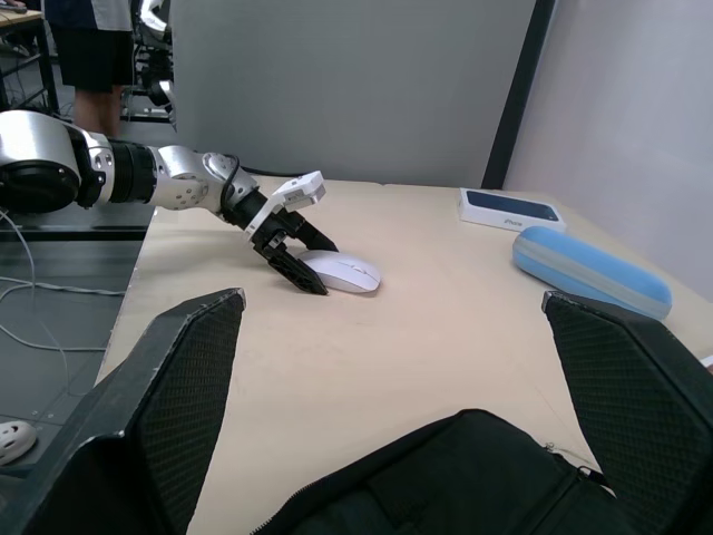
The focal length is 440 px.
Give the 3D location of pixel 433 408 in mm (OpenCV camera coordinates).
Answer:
(62, 120, 374)

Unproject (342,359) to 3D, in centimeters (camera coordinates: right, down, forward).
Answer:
(-1.7, 8.5, 40.7)

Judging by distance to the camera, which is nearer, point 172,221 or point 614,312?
point 614,312

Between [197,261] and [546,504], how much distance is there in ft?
1.325

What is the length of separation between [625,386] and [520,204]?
774mm

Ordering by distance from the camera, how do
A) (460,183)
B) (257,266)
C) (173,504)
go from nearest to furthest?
(173,504) < (257,266) < (460,183)

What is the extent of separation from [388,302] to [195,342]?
0.430m

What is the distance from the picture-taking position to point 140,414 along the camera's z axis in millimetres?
59

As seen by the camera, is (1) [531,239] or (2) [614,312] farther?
(1) [531,239]

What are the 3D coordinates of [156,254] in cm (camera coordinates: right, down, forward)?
(-23.0, -1.6, 48.5)

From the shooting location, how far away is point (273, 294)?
1.540 ft

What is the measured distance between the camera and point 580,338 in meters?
0.088

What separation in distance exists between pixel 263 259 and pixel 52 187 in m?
0.231

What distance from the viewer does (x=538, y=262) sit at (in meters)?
0.601

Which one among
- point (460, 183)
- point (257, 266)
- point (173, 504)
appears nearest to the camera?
point (173, 504)

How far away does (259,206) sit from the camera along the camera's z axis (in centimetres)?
49.0

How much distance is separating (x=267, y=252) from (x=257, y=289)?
42 mm

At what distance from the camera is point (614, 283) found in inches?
21.65

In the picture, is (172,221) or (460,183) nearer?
(172,221)

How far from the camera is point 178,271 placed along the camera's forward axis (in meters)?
0.467

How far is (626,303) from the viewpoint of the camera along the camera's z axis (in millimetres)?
550

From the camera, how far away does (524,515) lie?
0.889 ft

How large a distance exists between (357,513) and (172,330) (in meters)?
0.237
